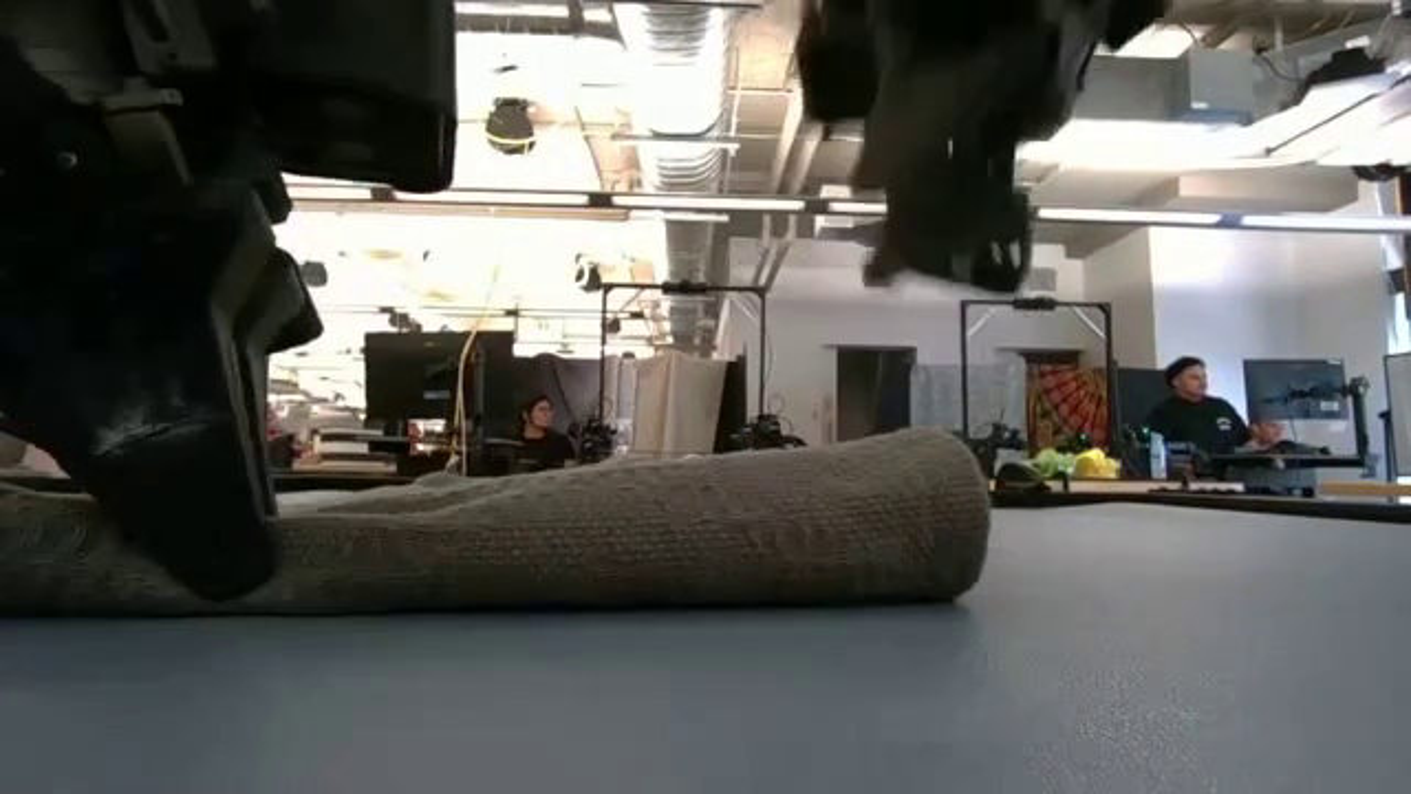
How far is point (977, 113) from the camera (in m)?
0.277
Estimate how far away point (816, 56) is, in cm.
30.8
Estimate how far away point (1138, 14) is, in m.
0.330
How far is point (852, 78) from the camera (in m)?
0.312
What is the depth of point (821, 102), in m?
0.324
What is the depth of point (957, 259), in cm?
33.2
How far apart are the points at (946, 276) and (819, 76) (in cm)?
10.7
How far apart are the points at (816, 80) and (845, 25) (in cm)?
2.6
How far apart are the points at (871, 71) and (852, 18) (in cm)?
2.4
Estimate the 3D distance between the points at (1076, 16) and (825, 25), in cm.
9.4
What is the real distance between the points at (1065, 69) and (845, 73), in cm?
8.7
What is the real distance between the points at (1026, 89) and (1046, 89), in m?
0.010
